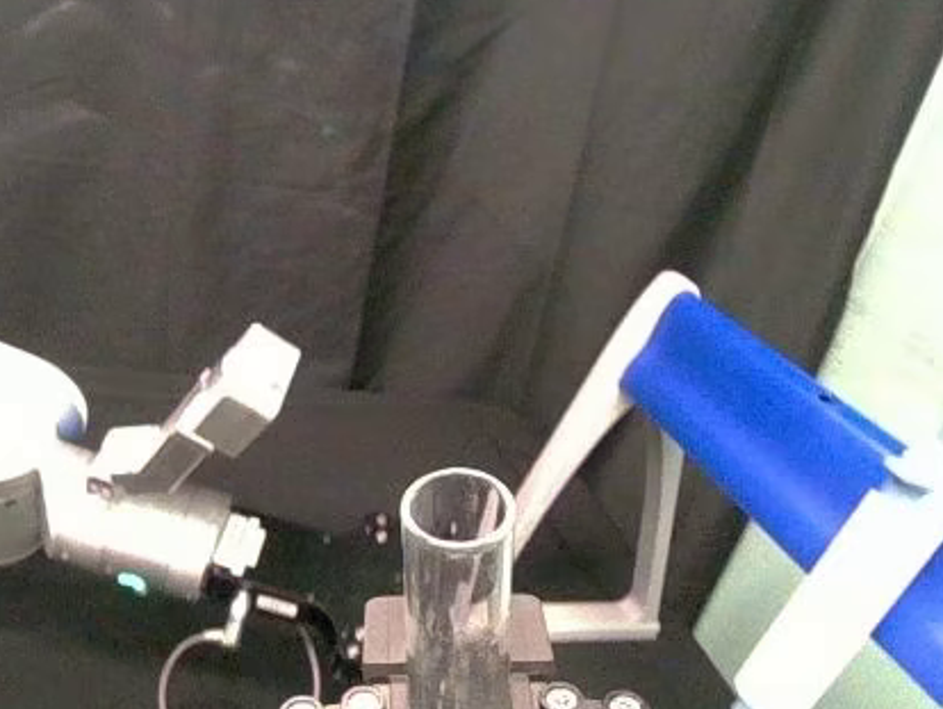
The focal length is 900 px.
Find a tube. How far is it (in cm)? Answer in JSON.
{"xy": [456, 507], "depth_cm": 15.4}
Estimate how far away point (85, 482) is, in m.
0.431
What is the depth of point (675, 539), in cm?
106.0
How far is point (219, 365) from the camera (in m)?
0.371
